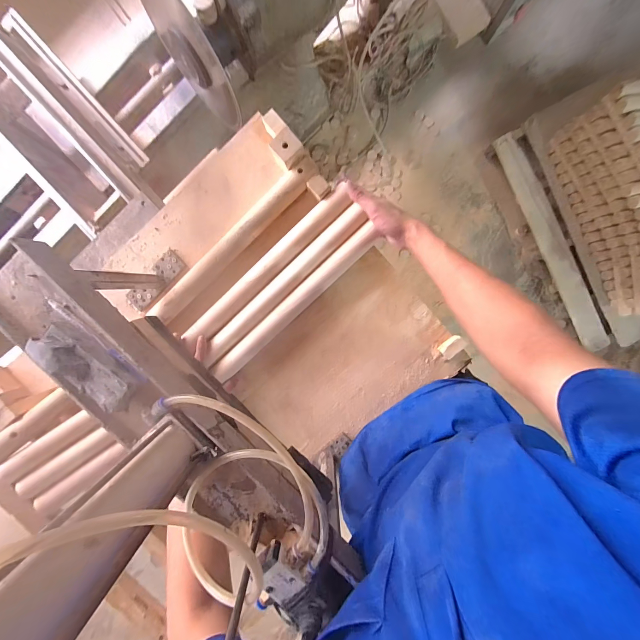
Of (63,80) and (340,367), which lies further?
(63,80)

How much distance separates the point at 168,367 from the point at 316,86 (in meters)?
1.306

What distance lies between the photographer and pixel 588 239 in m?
1.261

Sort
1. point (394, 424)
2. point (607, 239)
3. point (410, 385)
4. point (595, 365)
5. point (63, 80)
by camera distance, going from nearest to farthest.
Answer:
1. point (595, 365)
2. point (394, 424)
3. point (410, 385)
4. point (63, 80)
5. point (607, 239)

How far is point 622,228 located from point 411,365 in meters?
1.172

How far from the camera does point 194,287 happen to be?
0.545 meters

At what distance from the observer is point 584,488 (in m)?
0.188

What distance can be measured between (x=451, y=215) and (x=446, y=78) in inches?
23.18

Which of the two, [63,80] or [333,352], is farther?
[63,80]

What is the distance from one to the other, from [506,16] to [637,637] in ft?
4.034

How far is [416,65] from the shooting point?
131.1 centimetres

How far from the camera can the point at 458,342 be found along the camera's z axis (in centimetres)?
55.2

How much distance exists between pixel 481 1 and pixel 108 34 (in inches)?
54.36

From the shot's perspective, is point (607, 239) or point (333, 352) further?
point (607, 239)

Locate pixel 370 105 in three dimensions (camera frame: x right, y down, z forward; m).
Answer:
(0.220, -0.942, 1.316)

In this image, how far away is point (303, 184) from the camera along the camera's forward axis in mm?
525

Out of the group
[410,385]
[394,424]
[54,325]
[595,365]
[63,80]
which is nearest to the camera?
[595,365]

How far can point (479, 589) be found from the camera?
0.183m

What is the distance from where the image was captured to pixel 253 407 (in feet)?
1.979

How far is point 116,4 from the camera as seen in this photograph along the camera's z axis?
1185mm

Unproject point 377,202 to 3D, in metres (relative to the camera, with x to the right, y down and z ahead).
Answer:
(0.090, -0.183, 0.468)

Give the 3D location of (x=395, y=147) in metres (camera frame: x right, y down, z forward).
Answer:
(0.338, -0.774, 1.341)

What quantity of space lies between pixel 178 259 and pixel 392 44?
4.228 ft
